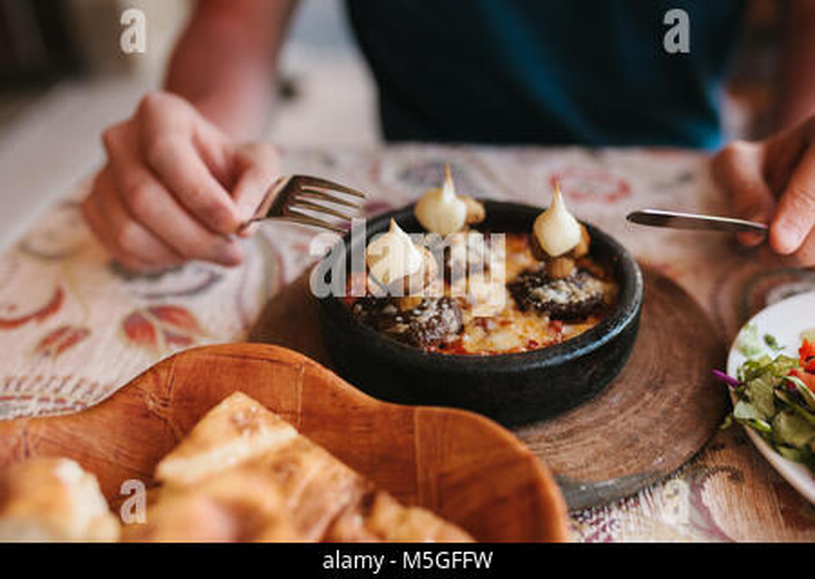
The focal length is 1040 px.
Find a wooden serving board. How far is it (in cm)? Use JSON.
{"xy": [609, 420], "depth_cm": 53.1}
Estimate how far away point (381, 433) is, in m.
0.477
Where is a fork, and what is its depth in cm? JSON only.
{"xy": [305, 199], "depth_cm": 62.5}
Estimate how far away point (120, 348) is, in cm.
61.4
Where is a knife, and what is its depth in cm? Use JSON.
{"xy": [694, 221], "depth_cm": 59.0}
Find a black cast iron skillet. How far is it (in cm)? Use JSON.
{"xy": [495, 371], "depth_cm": 49.8}
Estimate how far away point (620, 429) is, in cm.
52.6
